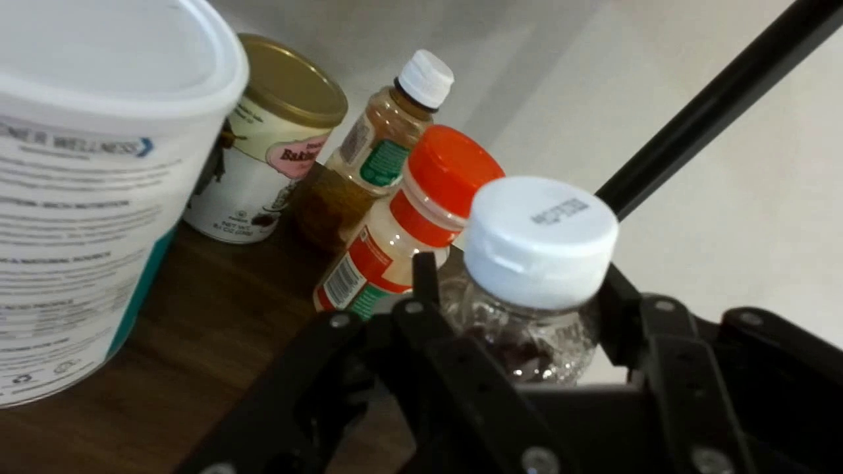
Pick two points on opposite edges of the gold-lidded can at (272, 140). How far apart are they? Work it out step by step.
Actual size: about 11.7 cm
Opposite edges: (241, 244), (298, 55)
Size in pixels = sqrt((298 - 241)^2 + (244 - 55)^2) = 197 px
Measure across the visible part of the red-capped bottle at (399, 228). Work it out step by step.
Actual size: about 5.1 cm
Opposite edges: (370, 208), (445, 261)
Size in pixels = sqrt((445 - 370)^2 + (261 - 208)^2) = 92 px
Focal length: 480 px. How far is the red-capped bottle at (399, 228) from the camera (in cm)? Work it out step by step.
Depth = focal length * actual size / size in pixels = 480 * 5.1 / 92 = 26.6 cm
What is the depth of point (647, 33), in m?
0.438
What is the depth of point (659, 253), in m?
0.552
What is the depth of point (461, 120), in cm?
49.4
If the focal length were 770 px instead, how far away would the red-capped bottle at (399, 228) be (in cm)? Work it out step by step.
Depth = focal length * actual size / size in pixels = 770 * 5.1 / 92 = 42.7 cm
